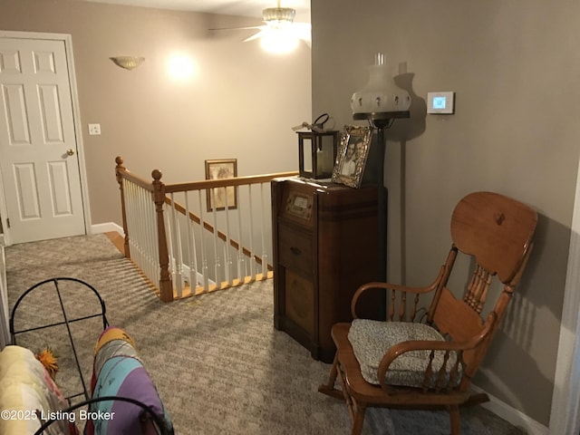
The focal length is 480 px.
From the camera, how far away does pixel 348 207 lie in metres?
2.40

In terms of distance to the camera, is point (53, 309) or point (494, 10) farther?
point (53, 309)

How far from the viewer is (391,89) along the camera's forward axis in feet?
7.22

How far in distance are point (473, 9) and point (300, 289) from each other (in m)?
1.60

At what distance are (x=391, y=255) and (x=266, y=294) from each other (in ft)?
4.10

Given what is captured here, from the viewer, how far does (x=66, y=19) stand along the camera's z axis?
15.4 ft

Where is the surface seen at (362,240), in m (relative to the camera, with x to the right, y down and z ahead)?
(0.37, 0.12, 2.47)

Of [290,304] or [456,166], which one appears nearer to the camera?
[456,166]

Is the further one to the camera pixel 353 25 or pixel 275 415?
pixel 353 25

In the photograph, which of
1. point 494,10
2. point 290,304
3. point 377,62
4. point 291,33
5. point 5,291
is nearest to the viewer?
point 494,10

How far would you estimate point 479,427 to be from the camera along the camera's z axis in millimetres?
2010

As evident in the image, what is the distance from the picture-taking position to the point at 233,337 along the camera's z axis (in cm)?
287

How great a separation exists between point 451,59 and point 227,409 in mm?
1851

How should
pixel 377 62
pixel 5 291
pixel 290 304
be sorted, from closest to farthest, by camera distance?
1. pixel 377 62
2. pixel 290 304
3. pixel 5 291

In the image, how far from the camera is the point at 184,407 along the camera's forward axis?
2191 mm

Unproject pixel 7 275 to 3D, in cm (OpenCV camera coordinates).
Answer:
(-229, 47, 388)

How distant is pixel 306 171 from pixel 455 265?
1017mm

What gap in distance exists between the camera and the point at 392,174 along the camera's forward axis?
251 centimetres

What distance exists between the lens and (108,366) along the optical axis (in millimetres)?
1304

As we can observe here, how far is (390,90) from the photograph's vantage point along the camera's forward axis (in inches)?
86.5

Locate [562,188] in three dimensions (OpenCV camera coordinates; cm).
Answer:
(98, -10, 172)

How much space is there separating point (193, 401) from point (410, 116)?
1.70m

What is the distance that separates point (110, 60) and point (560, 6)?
439 cm
